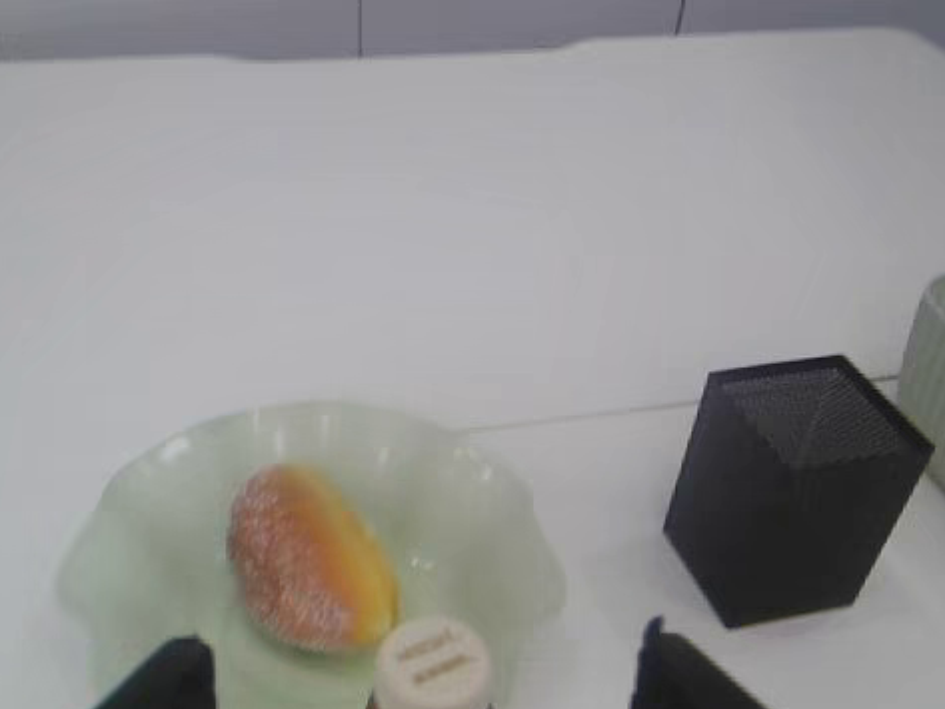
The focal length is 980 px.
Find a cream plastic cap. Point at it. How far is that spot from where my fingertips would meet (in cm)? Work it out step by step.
Where the fingertips would meet: at (427, 705), depth ≈ 12.0 cm
Cream plastic cap: at (434, 670), depth ≈ 25.9 cm
Ahead = object depth − fingertip depth = 25.9 − 12.0 = 13.9 cm
Right of the fingertips ≈ 0.5 cm
Down from the fingertips ≈ 2.7 cm
Total distance = √(ahead² + right² + down²) = √(13.9² + 0.5² + 2.7²) = 14.2 cm
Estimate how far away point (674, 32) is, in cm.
118.3
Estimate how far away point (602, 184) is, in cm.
83.0
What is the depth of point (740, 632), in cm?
48.2
